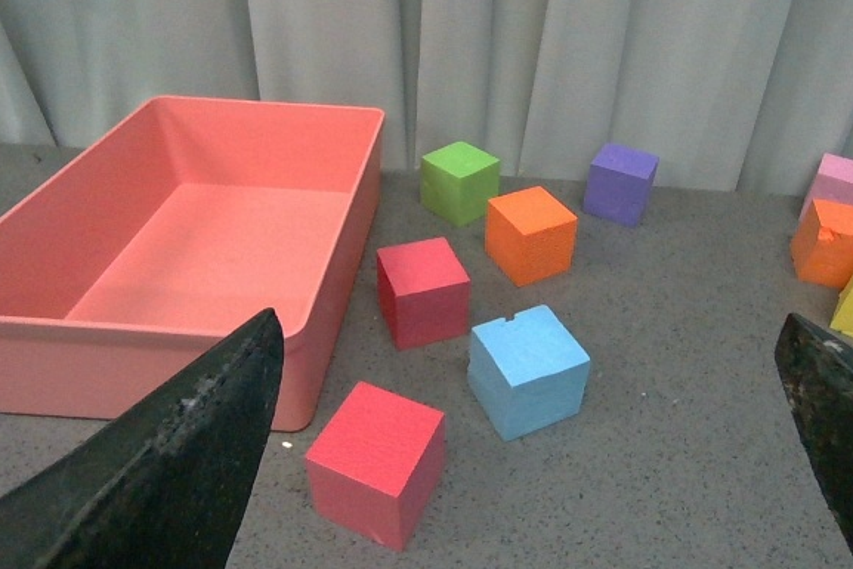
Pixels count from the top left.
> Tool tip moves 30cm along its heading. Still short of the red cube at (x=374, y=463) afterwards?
nope
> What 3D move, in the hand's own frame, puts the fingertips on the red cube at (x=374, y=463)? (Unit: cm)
6.3cm left, then 20.8cm down, then 13.5cm forward
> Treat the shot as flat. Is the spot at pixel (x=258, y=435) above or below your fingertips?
below
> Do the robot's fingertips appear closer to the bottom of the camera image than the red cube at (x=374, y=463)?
nope
